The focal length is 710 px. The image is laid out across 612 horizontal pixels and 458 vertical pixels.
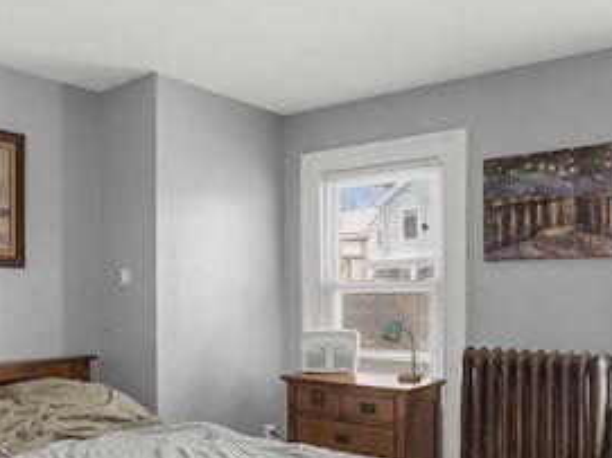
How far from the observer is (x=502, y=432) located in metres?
3.51

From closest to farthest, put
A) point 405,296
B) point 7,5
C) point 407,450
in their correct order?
point 7,5 → point 407,450 → point 405,296

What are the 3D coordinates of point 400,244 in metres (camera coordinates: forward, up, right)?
(4.31, -0.11, 0.55)

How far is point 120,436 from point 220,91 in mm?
2171

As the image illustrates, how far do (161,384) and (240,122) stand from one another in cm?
169

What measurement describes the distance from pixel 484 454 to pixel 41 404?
2.18 m

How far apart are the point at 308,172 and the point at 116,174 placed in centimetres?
127

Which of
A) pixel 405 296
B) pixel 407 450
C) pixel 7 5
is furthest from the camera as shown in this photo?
pixel 405 296

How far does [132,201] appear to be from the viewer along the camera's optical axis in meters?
3.82

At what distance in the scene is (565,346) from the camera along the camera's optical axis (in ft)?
12.0

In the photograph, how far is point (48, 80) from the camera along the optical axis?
380 cm

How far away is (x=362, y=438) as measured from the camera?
354 centimetres

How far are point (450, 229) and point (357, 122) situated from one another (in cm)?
90

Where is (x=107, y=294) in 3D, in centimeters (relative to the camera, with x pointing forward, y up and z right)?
(387, -37, -113)

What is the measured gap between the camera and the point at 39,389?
319cm

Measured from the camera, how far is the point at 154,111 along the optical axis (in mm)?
3774

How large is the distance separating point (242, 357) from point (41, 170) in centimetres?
160

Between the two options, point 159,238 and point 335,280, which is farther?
point 335,280

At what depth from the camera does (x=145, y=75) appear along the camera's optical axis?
383 centimetres

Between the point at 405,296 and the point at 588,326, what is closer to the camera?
the point at 588,326

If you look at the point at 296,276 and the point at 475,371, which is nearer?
the point at 475,371

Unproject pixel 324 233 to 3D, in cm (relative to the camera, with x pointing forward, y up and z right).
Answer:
(457, -4, 10)

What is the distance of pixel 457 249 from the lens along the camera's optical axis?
3993mm
